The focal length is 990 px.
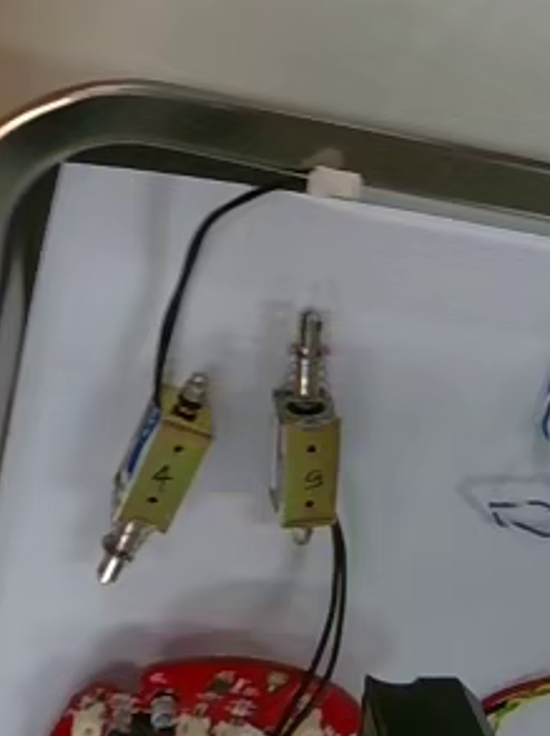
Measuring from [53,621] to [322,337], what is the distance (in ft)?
0.34

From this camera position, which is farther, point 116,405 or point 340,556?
point 340,556

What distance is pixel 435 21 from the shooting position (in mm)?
209

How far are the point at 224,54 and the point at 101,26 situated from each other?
1.04 inches

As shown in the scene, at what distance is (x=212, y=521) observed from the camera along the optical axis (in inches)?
10.12

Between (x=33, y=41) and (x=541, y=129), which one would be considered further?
(x=541, y=129)

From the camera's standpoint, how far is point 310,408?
237mm

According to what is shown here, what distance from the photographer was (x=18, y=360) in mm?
223

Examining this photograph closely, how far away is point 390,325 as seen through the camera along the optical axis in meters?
0.24

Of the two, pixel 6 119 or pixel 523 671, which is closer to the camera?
pixel 6 119

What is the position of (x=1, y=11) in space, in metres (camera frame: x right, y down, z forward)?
(-0.055, -0.072, 0.187)

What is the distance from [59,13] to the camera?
0.624 feet

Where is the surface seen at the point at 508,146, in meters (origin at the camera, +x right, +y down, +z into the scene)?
(0.052, -0.050, 0.226)

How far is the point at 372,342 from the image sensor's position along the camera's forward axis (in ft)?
0.80

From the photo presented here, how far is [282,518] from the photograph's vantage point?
24.1 cm

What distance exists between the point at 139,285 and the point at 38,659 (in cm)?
11.2

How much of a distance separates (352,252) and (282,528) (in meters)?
0.08

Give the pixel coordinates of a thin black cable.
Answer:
[184,275]
